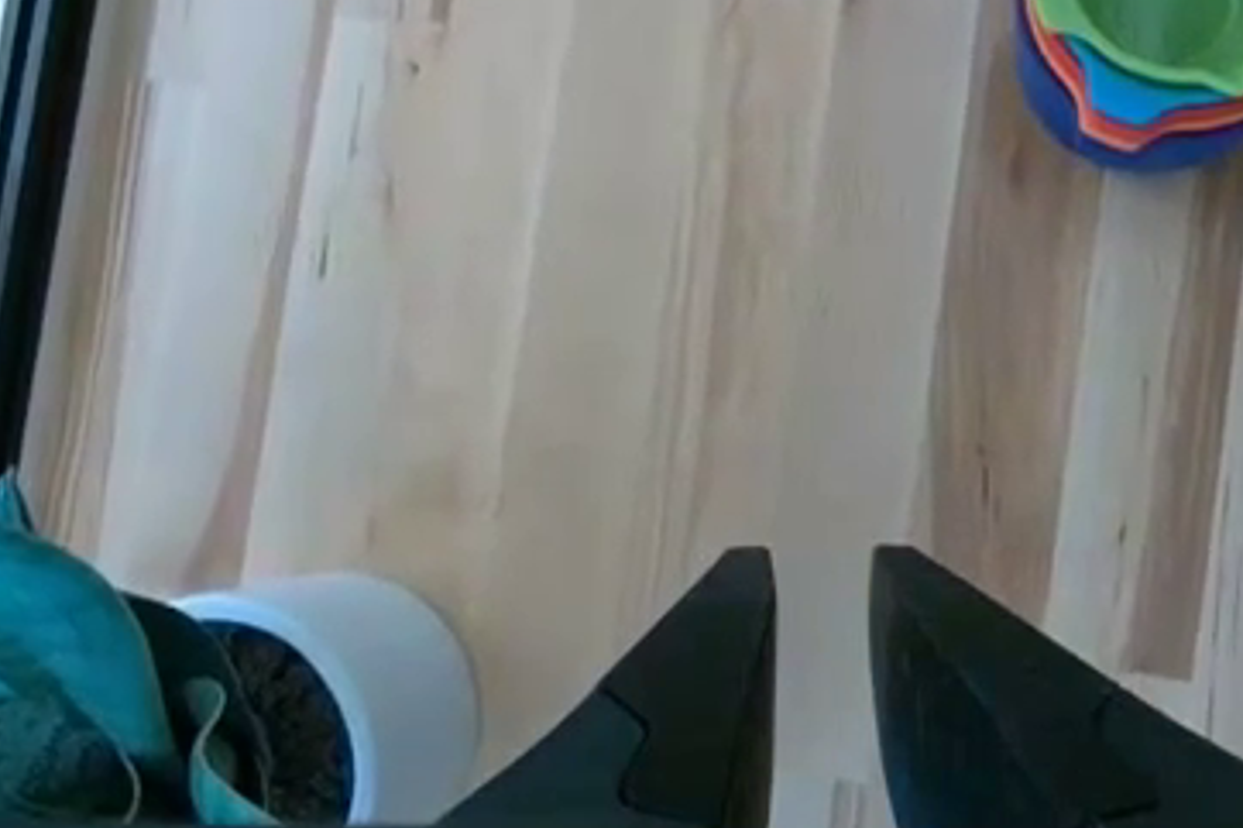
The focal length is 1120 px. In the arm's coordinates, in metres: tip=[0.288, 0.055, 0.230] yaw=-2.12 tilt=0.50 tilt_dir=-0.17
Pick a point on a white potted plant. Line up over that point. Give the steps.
White potted plant: at (327, 688)
Spot straight below the gripper: (923, 559)
Error right in the picture ≈ -0.159 m
Error up in the picture ≈ -0.034 m
Picture right, in the arm's axes = (cos(yaw), sin(yaw)) = (cos(-2.12), sin(-2.12)) = (-0.522, -0.853)
Picture up, in the arm's axes = (-sin(yaw), cos(yaw)) = (0.853, -0.522)
Move = error right * picture right + error up * picture up = -0.159 * (-0.522, -0.853) + (-0.034) * (0.853, -0.522) = (0.054, 0.153) m
Target = tip + move = (0.288, 0.055) + (0.054, 0.153) = (0.342, 0.208) m
Distance to move = sqrt(0.054^2 + 0.153^2) = 0.162 m
Lined up to begin with (within 0.02 m)? 0.162 >= 0.02, so no
